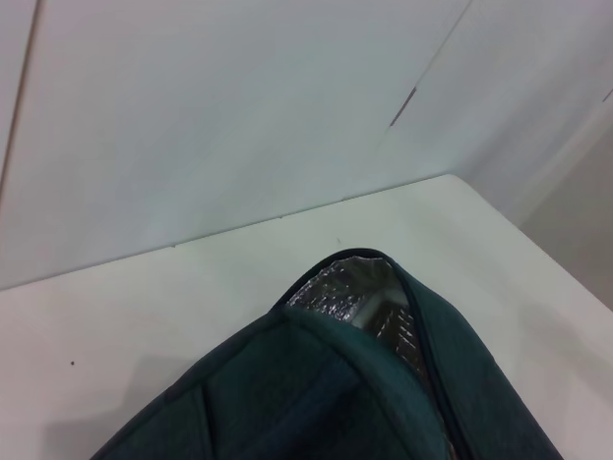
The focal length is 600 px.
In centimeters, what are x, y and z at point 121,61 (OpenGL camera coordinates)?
(-9.6, 8.8, -31.3)

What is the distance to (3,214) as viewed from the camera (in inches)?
13.46

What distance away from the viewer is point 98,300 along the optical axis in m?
0.42

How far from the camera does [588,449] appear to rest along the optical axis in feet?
1.84

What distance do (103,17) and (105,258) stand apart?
0.677ft

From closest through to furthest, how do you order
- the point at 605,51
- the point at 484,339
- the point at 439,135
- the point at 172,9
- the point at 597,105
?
the point at 172,9 → the point at 484,339 → the point at 439,135 → the point at 605,51 → the point at 597,105

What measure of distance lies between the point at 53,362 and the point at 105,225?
3.78 inches

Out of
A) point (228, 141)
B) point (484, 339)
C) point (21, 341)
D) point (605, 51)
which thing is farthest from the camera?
point (605, 51)

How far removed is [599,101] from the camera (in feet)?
3.81

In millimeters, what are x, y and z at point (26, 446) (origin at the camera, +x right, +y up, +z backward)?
(-154, -120, -330)

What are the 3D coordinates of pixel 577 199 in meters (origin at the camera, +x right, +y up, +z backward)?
(0.709, 0.081, -1.598)

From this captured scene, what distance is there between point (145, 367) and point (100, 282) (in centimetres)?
7.5

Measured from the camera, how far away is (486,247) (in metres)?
0.76

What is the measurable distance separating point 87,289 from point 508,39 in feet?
1.58

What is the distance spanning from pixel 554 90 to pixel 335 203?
0.44 metres

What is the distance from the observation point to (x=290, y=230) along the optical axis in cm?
58.8

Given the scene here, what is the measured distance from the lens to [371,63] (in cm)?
48.3

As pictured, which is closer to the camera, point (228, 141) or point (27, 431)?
point (27, 431)

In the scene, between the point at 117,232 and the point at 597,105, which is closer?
the point at 117,232

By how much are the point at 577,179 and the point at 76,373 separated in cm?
149.1

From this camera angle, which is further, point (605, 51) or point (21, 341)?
point (605, 51)

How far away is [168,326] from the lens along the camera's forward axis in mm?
435

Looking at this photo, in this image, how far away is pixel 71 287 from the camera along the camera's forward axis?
0.42 meters
